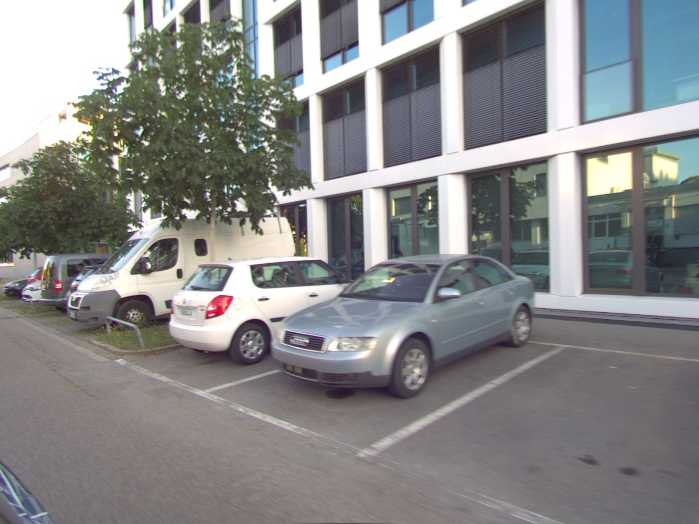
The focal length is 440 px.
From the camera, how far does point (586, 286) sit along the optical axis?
9.10m

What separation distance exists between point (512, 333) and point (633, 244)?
13.9 ft

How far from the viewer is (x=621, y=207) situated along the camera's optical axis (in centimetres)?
869

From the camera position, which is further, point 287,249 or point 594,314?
point 287,249

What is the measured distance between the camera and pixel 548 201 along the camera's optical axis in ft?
30.9

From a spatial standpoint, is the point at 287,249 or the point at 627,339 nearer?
the point at 627,339

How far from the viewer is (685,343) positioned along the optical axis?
240 inches

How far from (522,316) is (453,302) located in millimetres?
1820

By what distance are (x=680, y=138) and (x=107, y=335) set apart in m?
11.3

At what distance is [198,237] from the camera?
1042 centimetres

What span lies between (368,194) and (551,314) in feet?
19.8

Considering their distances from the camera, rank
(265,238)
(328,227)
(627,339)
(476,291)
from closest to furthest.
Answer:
(476,291), (627,339), (265,238), (328,227)

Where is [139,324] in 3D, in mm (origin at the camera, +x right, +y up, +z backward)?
(-4217, -1219, -8754)

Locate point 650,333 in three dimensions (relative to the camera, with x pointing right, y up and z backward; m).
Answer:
(4.70, -1.09, -6.83)

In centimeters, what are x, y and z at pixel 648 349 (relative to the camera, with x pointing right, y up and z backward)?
(407, -116, -596)

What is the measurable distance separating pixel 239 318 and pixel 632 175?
25.6 feet

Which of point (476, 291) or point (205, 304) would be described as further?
point (205, 304)

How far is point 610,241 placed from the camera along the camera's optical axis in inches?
346

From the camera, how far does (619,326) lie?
7.42 metres

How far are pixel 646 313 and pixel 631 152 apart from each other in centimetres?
303

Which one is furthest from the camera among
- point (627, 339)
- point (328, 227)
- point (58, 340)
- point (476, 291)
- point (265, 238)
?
point (328, 227)

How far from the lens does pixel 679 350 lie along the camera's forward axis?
19.1 ft

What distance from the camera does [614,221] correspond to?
8.73 metres
